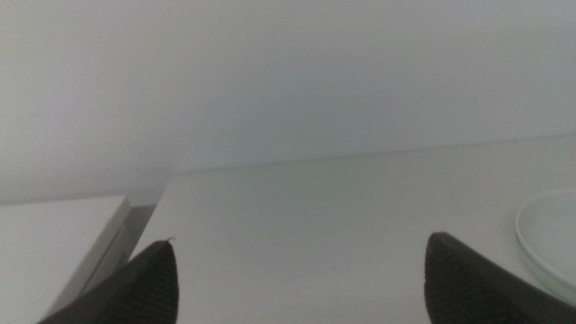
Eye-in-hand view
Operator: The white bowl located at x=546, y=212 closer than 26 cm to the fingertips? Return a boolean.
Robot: false
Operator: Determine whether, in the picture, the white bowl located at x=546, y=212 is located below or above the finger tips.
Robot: above
